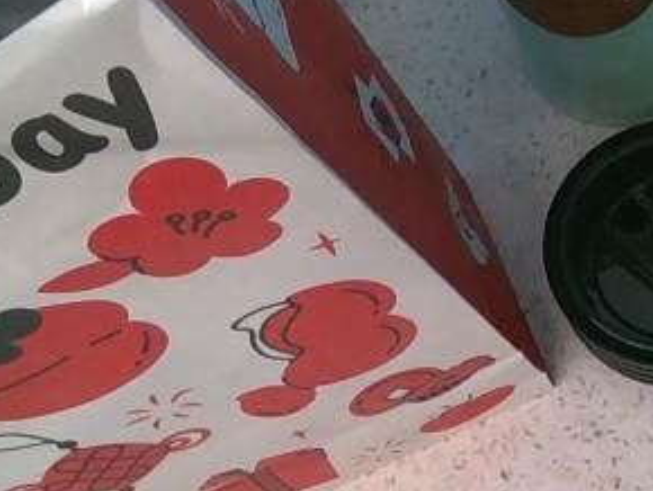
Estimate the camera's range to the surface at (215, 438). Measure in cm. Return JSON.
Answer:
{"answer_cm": 27.7}
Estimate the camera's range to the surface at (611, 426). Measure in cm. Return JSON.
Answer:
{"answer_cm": 32.7}
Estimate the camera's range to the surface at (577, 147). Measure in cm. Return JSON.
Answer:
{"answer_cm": 38.0}
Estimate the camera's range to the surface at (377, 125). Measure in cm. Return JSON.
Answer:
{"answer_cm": 24.3}
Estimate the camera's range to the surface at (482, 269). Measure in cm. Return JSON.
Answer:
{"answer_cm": 30.6}
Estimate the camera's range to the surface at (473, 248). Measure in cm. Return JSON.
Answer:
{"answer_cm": 30.8}
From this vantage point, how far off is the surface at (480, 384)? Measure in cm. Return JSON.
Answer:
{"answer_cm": 31.2}
